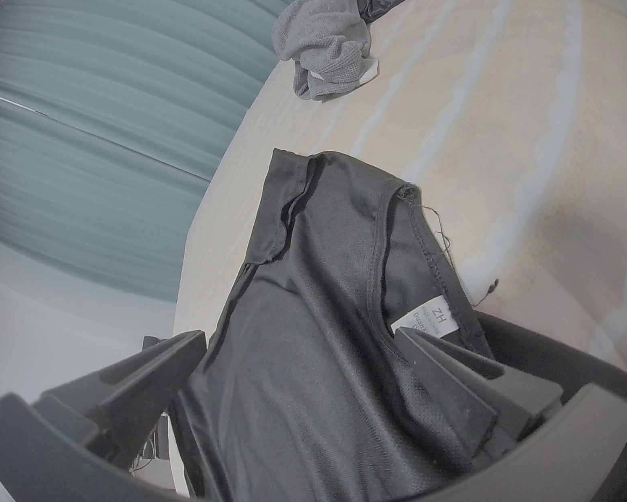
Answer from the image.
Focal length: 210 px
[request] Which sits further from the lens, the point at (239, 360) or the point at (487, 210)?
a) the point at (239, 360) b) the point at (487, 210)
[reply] a
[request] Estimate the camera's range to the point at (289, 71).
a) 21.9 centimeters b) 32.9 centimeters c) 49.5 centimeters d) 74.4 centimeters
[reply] c
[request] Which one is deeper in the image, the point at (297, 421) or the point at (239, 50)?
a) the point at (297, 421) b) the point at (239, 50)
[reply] b
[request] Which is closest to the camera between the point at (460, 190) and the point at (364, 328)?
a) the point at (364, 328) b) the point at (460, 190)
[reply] b
